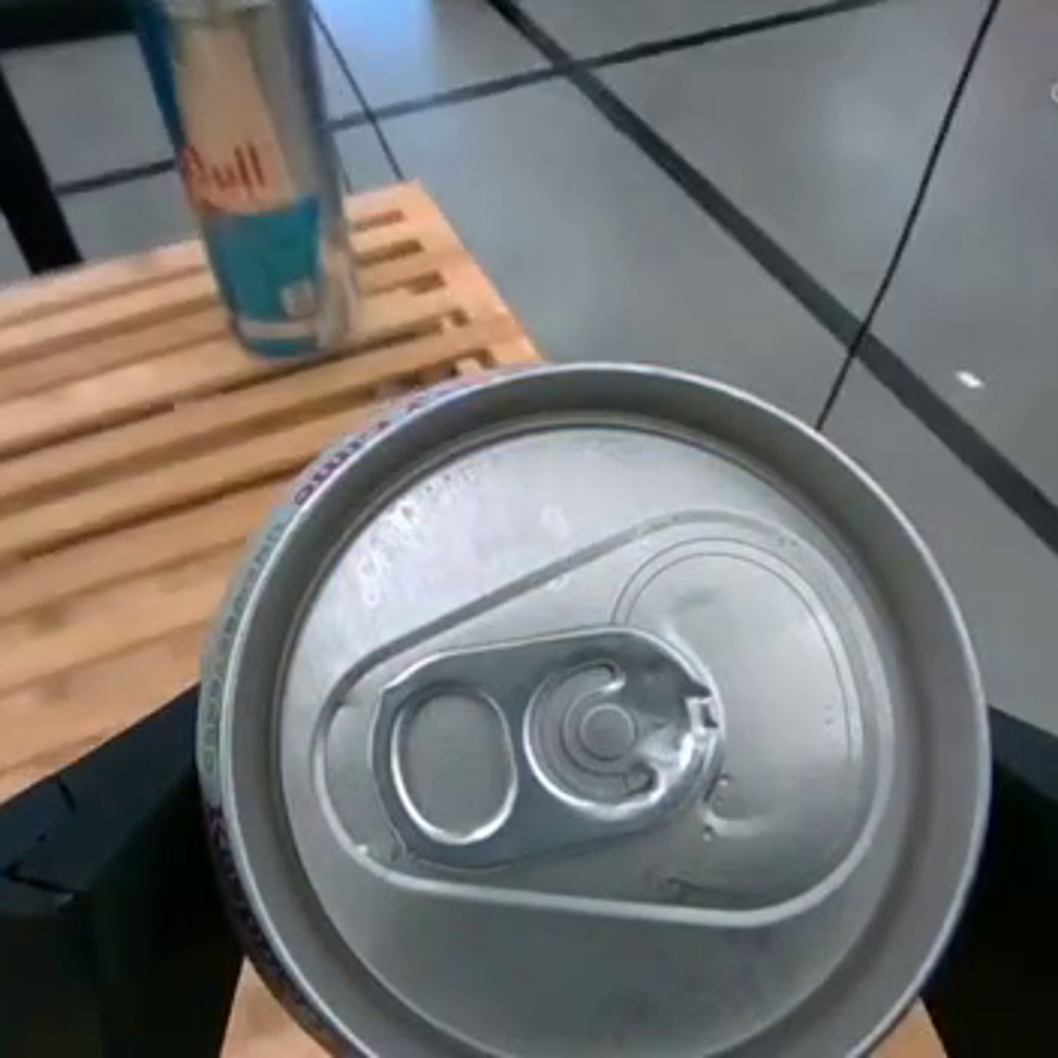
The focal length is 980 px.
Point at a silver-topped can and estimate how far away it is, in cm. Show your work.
Pixel: (596, 713)
Edge pixels: (202, 710), (984, 710)
Apparent span = 984 - 202 = 782 px
Real span ~ 6.1 cm
Depth = focal length * real span / apparent span = 980 * 6.1 / 782 = 7.6 cm
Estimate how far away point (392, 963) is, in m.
0.072
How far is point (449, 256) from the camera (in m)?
0.412
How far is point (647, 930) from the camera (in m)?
0.072
